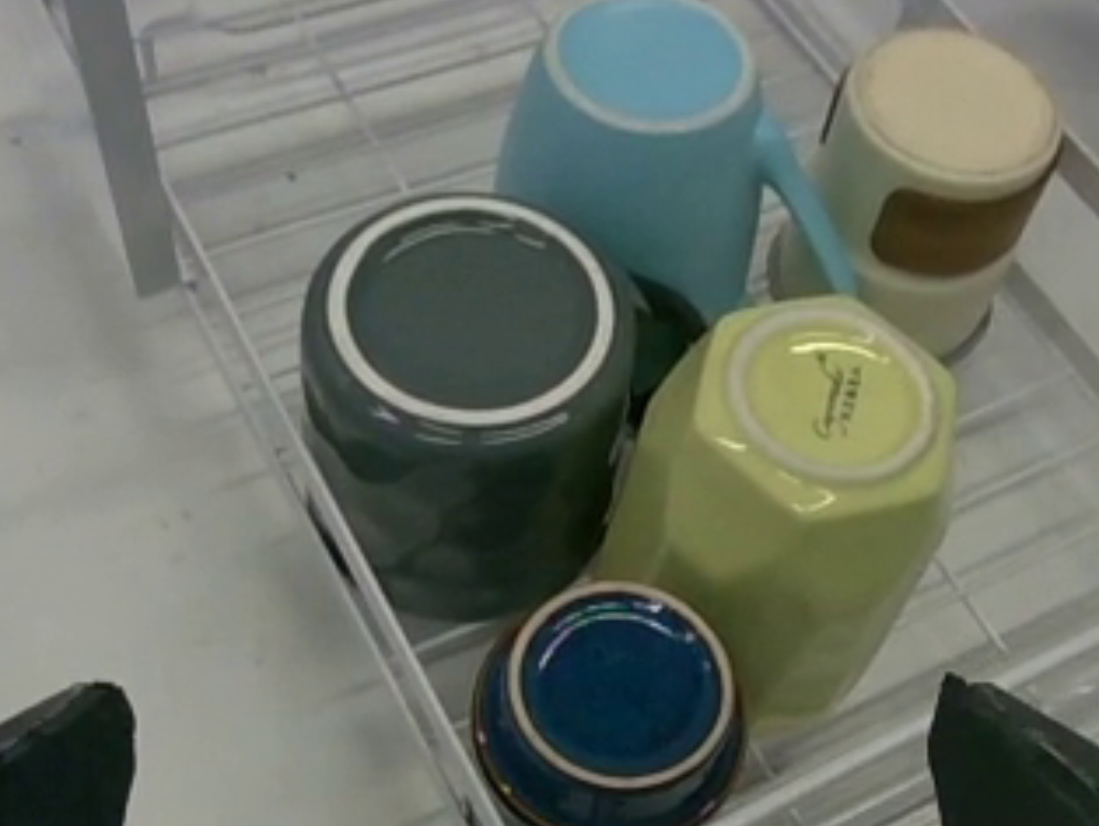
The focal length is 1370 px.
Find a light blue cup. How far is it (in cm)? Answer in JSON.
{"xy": [649, 141], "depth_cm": 34.9}
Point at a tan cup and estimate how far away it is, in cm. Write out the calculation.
Position in the image: (943, 138)
Edges: (825, 138), (1024, 224)
Span in pixels = √((1024 − 825)² + (224 − 138)²) = 217 px
True span ≈ 6.3 cm
Depth = focal length × true span / span in pixels = 1370 × 6.3 / 217 = 39.8 cm
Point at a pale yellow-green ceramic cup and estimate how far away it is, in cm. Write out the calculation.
Position in the image: (796, 453)
Edges: (699, 612), (908, 339)
Span in pixels = √((908 − 699)² + (612 − 339)²) = 344 px
True span ≈ 7.9 cm
Depth = focal length × true span / span in pixels = 1370 × 7.9 / 344 = 31.5 cm
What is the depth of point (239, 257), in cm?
50.3
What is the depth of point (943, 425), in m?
0.31
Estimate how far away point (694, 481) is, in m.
0.31
